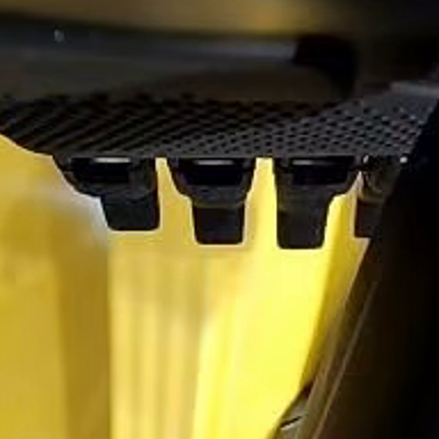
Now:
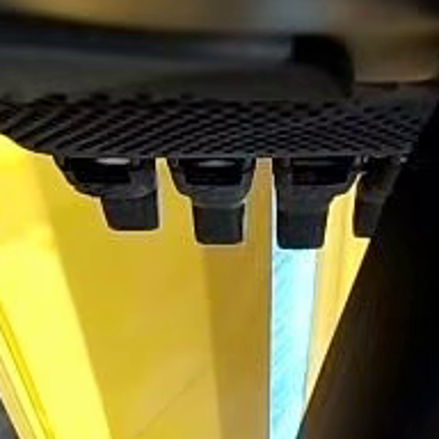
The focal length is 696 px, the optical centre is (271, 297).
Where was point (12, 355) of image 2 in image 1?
out of view
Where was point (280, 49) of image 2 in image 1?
on the gripper
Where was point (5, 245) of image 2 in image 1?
out of view
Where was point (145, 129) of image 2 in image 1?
on the gripper
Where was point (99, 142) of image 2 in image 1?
on the gripper
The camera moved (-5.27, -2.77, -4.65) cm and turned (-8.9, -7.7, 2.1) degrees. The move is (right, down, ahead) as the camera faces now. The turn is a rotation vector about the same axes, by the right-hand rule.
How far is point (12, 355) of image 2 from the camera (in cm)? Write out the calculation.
In image 1: out of view, so can't triangulate
Estimated depth ≈ 71.4 cm
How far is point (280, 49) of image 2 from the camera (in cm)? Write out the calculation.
In image 1: it moves with the camera, so can't triangulate
Estimated depth ≈ 5.4 cm
